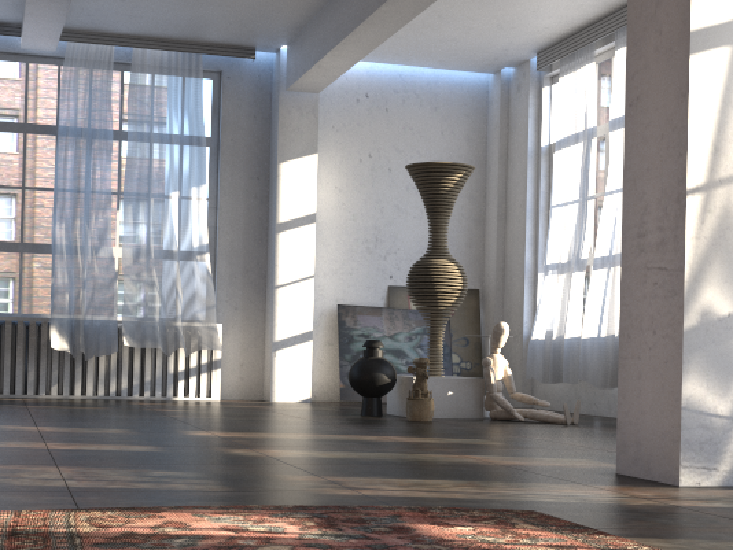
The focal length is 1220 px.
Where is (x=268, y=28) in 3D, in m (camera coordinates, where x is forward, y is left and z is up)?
(12.93, 1.04, 2.59)

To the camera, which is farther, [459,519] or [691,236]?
[691,236]

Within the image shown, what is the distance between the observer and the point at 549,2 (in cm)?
1180

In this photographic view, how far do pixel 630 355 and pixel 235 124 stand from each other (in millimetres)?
8855

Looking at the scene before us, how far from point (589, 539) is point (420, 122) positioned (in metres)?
11.3

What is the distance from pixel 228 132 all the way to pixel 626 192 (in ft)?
28.1

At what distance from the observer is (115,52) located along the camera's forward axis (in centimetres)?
1360

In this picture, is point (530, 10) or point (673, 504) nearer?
point (673, 504)

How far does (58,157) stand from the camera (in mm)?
13195

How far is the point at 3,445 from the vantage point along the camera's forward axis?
6.51m

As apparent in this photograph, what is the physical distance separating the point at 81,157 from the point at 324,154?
2.80 m

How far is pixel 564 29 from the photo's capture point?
12.7 metres

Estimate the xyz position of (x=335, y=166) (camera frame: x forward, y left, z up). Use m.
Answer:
(14.28, 0.37, 1.26)

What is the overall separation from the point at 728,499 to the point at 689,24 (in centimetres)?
211

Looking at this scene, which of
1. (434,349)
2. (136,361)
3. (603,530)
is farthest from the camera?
(136,361)

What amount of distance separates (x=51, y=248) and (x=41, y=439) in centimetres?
656

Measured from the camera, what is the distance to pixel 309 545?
10.6ft

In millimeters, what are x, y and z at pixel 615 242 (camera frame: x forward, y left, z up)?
(11764, -2389, 312)

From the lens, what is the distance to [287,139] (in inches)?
541

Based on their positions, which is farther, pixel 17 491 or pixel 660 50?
pixel 660 50

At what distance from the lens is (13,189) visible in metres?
13.2

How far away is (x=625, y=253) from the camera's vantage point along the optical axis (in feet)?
19.4

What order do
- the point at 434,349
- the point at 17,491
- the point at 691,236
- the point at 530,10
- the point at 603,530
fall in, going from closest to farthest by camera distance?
the point at 603,530
the point at 17,491
the point at 691,236
the point at 434,349
the point at 530,10
